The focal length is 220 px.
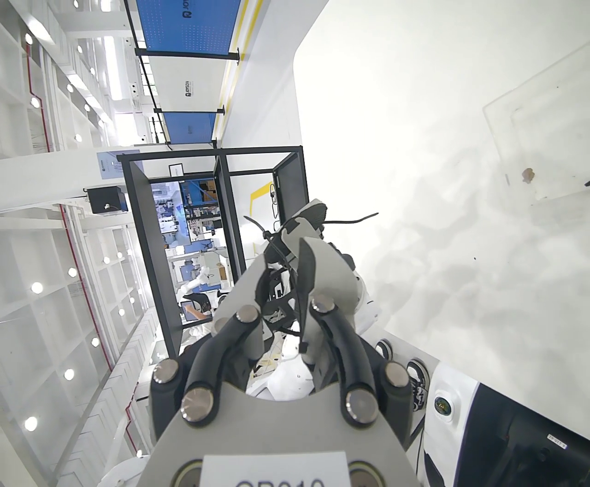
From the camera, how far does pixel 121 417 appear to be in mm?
3437

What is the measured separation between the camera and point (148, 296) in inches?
192.67

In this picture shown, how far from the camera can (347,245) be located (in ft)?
1.519

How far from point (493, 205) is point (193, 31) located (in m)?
2.936

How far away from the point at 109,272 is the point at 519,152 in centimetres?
567.3

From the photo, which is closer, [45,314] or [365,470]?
[365,470]

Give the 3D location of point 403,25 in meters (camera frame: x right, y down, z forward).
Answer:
(0.147, -0.277, 0.256)

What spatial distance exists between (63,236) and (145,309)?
7.060ft

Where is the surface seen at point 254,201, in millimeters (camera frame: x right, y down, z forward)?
(-482, -536, 3058)

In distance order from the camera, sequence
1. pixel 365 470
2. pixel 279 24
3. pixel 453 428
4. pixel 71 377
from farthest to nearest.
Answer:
pixel 71 377 → pixel 279 24 → pixel 453 428 → pixel 365 470

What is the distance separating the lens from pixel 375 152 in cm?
34.9

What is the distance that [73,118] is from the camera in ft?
11.738

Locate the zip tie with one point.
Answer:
[353, 222]

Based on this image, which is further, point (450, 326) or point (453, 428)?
point (453, 428)

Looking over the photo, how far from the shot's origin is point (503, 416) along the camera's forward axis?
1.523 ft

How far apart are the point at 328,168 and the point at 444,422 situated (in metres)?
0.727

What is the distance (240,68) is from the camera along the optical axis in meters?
2.575

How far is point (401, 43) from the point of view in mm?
265
